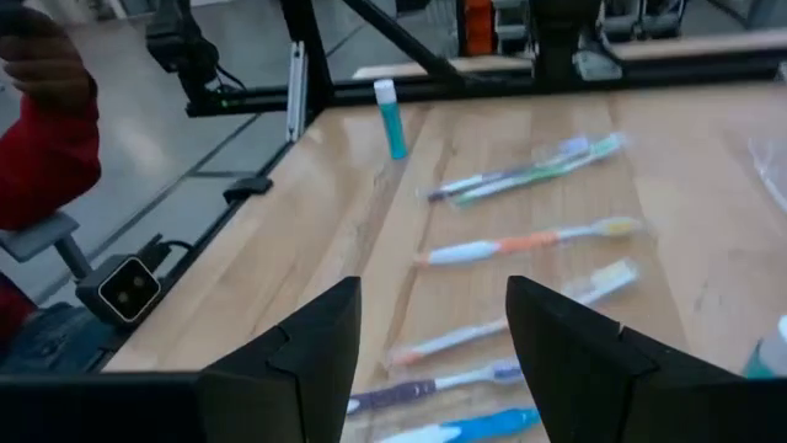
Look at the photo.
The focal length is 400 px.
Input: fingertips to the right of the toothbrush at (616,227)?
Output: no
Input: In the camera view, which way is the small teal bottle at (384,85) from the toothbrush at (616,227): left or right?
Output: left
Input: in the picture, is the toothbrush at (616,227) down or up relative to the small teal bottle at (384,85)?
Output: down
Input: After the gripper moves 20 cm in its pointing direction, are the fingertips beyond the point level with the small teal bottle at (384,85)?
Output: no
Input: Does a 10 cm forward stroke of the gripper leave the fingertips short of the toothbrush at (616,227)?
Output: yes
